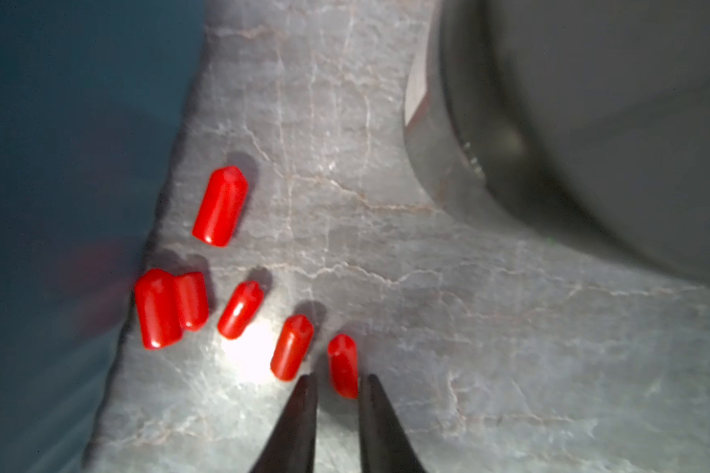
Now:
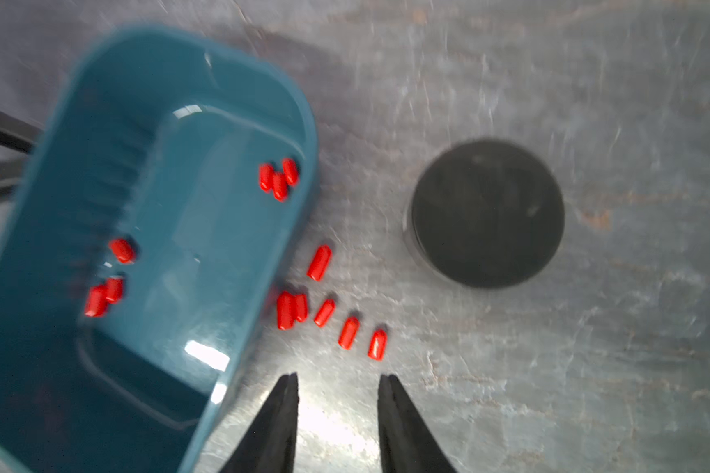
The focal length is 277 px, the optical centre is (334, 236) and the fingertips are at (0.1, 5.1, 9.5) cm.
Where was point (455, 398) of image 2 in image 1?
[497, 451]
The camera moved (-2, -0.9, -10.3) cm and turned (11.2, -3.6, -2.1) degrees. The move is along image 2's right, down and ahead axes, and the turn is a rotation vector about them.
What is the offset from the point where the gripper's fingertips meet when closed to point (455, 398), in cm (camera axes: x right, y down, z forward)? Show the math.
Match in image 1: (497, 451)
Lens distortion: small
Without the rotation = (497, 451) rotated by (-11.2, 3.6, 2.1) degrees = (549, 577)
Parallax in y = 577 - 398 = 179 px
Pixels from centre = 577 - 236 = 341 px
Depth = (focal length * move down - pixels from centre * move ahead) / parallax = (277 * (-0.9) - 341 * (-10.3)) / 179 = (-249.3 - (-3512.3)) / 179 = 3263 / 179 = 18.2 cm
Right of the camera ~ 7.9 cm
Down from the camera ~ 9.9 cm
Offset = (right, down, depth) - fingertips = (7.9, 9.9, 18.2) - (0.1, 5.1, 9.5) = (7.8, 4.8, 8.7) cm
Between the fingers? no
